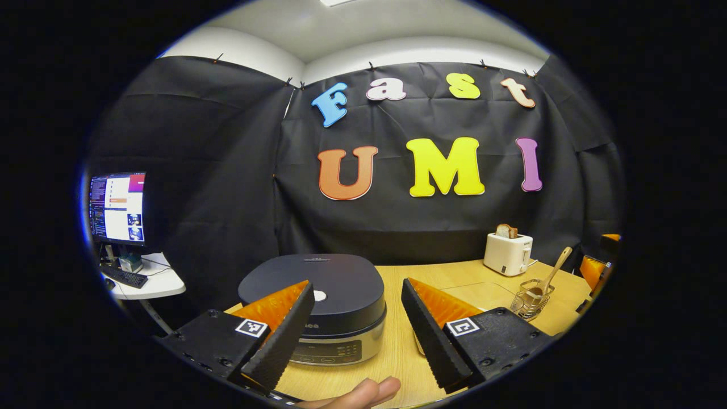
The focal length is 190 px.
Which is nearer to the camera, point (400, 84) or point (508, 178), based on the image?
point (508, 178)

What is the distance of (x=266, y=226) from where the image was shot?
815 mm

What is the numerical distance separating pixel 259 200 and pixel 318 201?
12.26 inches

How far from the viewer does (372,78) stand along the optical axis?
77.8 cm

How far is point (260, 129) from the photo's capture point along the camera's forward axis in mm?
815

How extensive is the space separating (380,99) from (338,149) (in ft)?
1.225

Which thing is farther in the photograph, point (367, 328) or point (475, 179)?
point (475, 179)

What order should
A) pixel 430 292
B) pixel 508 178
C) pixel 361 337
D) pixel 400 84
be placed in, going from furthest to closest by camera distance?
1. pixel 400 84
2. pixel 508 178
3. pixel 361 337
4. pixel 430 292

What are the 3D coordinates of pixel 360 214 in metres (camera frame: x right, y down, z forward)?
(0.001, 0.029, 0.761)

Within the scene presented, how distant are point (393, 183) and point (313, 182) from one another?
376 mm

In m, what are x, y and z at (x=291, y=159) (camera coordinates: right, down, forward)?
(-0.362, -0.289, 0.862)

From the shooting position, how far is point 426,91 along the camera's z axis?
0.688 m

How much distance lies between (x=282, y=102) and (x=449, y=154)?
3.405 feet

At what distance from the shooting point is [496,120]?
58.1 cm

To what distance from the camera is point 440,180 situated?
674mm

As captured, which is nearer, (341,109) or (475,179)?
(475,179)

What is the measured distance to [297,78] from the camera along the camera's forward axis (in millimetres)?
940

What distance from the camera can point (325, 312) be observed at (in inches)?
5.84

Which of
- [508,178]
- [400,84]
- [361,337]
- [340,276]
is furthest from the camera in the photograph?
[400,84]

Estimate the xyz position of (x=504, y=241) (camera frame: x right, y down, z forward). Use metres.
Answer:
(0.513, 0.136, 0.489)

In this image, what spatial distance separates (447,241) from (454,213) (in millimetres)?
131

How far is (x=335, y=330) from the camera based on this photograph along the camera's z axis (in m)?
0.148

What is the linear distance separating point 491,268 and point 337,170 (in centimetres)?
81.8
